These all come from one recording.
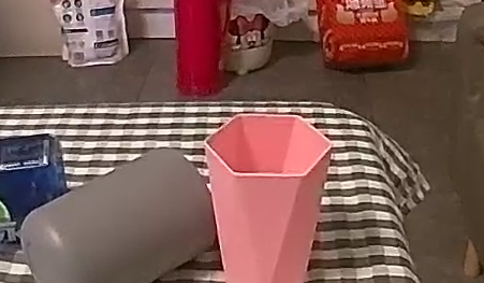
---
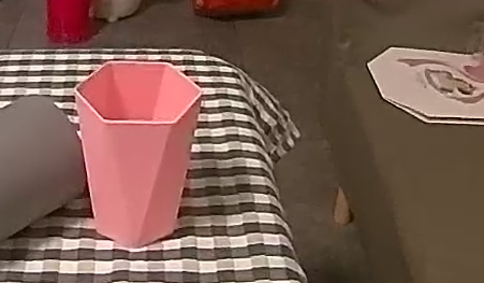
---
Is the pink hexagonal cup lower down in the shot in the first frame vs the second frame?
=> yes
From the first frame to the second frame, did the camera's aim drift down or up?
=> down
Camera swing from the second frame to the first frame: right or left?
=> left
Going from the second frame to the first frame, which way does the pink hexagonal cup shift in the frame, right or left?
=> right
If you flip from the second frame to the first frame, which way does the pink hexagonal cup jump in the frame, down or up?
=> down
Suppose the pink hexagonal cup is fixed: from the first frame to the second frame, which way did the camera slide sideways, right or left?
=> right
